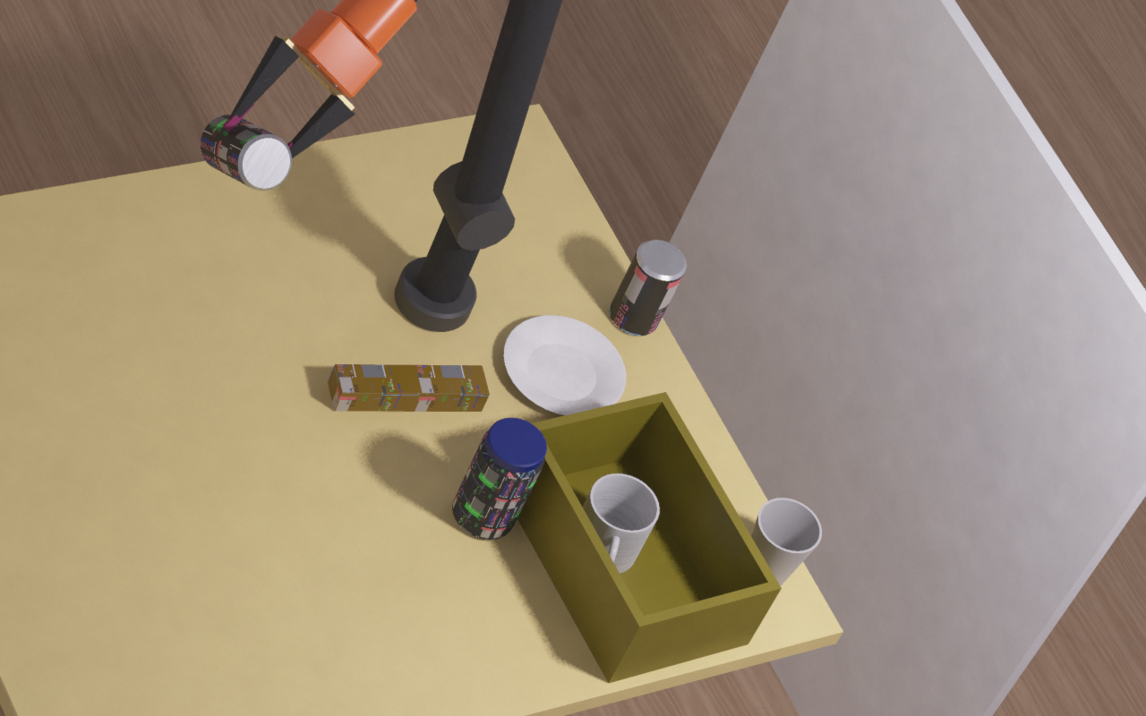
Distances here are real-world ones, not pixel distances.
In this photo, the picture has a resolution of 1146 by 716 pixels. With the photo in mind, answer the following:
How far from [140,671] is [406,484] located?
450 mm

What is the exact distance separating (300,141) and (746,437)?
1.250m

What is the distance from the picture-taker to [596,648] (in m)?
4.423

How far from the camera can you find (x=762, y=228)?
17.165 feet

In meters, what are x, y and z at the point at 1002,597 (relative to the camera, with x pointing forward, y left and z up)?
(4.896, -0.560, -0.313)

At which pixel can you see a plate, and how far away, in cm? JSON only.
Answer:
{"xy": [564, 364], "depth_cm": 470.0}

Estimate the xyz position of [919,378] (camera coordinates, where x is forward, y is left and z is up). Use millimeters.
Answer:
(4967, -459, -27)

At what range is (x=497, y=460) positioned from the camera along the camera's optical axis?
4.387 m

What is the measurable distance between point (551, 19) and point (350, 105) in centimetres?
25.7

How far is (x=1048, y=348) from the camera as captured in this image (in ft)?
15.457

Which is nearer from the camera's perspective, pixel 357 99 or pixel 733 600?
pixel 733 600

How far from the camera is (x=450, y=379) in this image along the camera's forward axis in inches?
180.51

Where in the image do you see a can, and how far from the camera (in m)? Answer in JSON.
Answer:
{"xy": [647, 287], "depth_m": 4.696}

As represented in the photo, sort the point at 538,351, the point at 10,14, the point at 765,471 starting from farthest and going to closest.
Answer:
the point at 10,14
the point at 765,471
the point at 538,351

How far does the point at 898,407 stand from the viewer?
16.479ft

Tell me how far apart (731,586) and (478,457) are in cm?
35.0

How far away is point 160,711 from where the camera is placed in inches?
165.53

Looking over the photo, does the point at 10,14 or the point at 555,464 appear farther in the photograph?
the point at 10,14

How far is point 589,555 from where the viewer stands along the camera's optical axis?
4395mm
